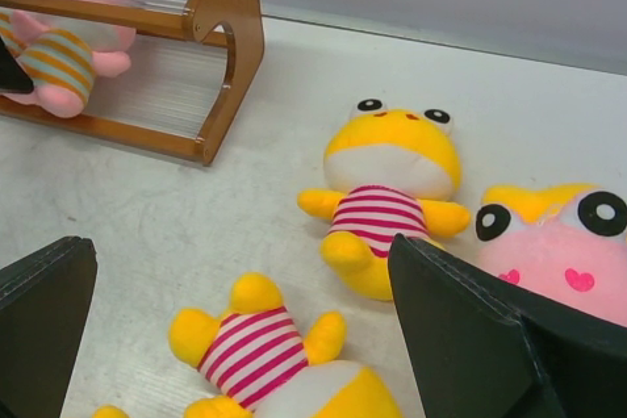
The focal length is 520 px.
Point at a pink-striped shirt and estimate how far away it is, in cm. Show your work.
Position in the image: (258, 354)
Edges: (215, 385), (292, 320)
Size in pixels = √((292 - 215)² + (385 - 320)²) = 101 px
Actual size ≈ 7.4 cm
Distance from the camera = focal length · actual size / size in pixels = 520 · 7.4 / 101 = 38.1 cm
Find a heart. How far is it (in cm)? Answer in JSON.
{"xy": [579, 281], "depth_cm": 30.6}
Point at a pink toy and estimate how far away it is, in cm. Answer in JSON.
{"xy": [555, 242], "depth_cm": 32.0}
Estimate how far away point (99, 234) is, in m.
0.532
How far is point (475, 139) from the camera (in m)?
0.535
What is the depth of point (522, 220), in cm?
35.1
